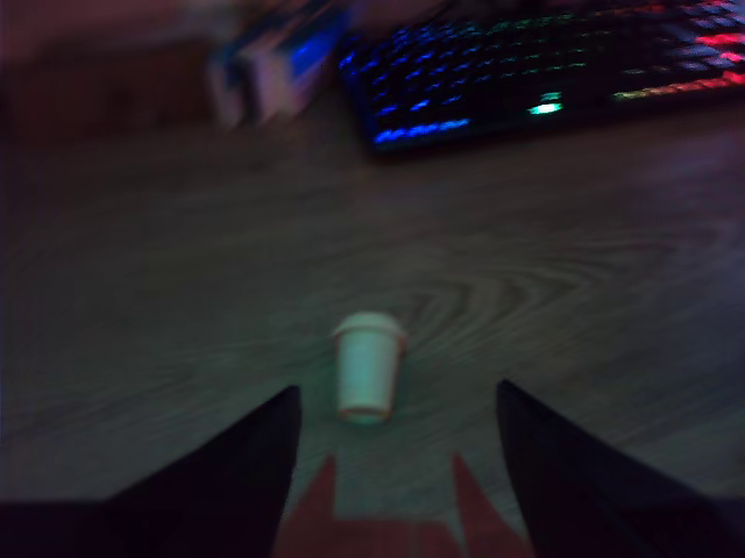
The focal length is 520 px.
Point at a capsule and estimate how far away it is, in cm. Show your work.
Position in the image: (368, 370)
Endpoints: (369, 312), (369, 424)
Apparent span = 424 - 312 = 112 px
Real span: about 5.3 cm
Depth = focal length * real span / apparent span = 520 * 5.3 / 112 = 24.6 cm
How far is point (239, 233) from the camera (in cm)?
34.1
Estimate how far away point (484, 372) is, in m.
0.268
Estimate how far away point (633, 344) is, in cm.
27.8
